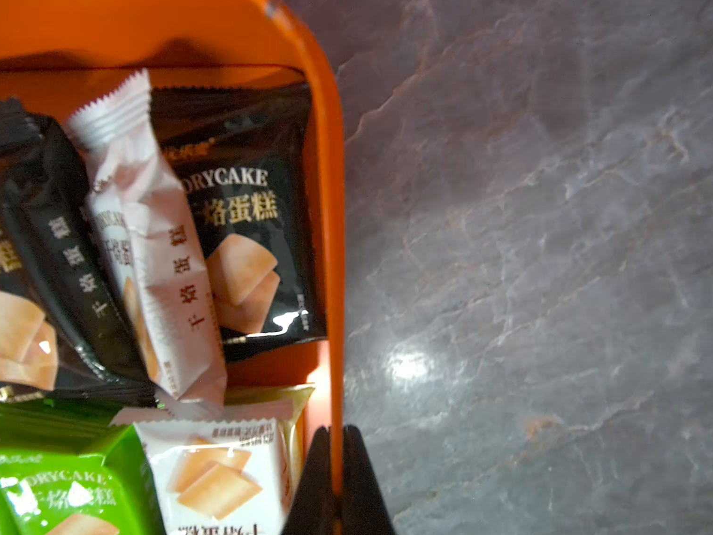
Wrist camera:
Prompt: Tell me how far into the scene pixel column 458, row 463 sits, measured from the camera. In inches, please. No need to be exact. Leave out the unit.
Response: 7

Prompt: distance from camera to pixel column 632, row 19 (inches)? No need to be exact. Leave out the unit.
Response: 5

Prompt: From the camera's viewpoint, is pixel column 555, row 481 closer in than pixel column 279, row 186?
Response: no

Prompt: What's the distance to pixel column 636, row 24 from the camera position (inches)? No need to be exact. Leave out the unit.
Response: 5

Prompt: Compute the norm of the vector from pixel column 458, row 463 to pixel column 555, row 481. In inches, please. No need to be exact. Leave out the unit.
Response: 2

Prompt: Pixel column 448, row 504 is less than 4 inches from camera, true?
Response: no

